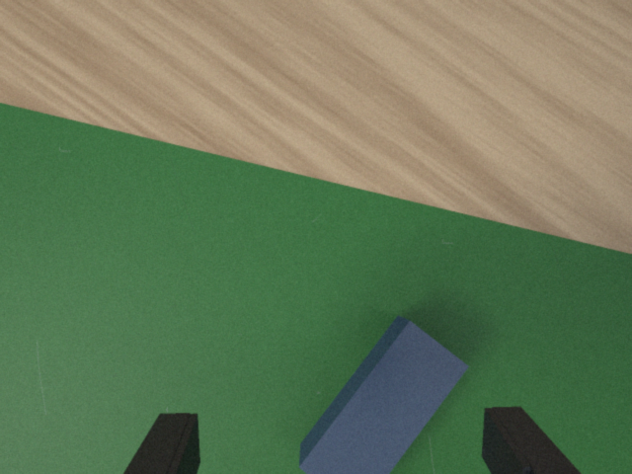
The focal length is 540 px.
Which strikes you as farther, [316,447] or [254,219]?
[254,219]

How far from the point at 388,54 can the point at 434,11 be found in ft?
0.099

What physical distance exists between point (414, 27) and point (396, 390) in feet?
0.536

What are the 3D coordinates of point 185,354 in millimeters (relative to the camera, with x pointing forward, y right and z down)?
(240, -58, 52)

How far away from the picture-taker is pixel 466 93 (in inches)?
9.87

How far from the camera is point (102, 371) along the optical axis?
0.786 ft

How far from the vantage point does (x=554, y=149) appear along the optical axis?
24.9 cm

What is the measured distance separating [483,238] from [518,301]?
0.106ft

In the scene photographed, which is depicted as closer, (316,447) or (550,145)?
(316,447)

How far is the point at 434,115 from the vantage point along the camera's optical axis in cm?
25.0

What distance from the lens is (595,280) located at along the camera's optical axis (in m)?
0.244

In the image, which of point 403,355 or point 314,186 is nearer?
point 403,355

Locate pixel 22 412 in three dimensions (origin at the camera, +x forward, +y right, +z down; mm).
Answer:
(238, -129, 77)

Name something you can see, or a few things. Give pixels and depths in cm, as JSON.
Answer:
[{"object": "block", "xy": [382, 404], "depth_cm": 21.1}]

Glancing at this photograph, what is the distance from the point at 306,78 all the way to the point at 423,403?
0.494 feet

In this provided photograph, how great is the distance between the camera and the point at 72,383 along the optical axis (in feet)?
0.784

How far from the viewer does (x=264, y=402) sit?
23.9 centimetres

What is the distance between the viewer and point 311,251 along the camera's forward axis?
0.244 m
